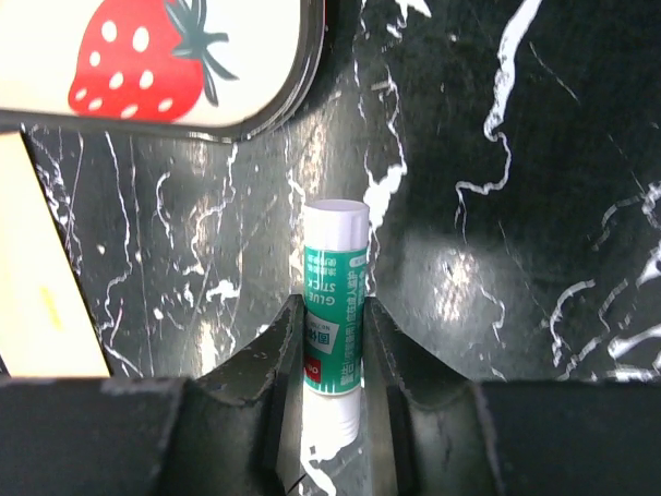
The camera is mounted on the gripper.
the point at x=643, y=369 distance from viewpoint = 0.162m
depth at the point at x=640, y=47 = 0.126m
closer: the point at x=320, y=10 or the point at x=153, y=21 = the point at x=320, y=10
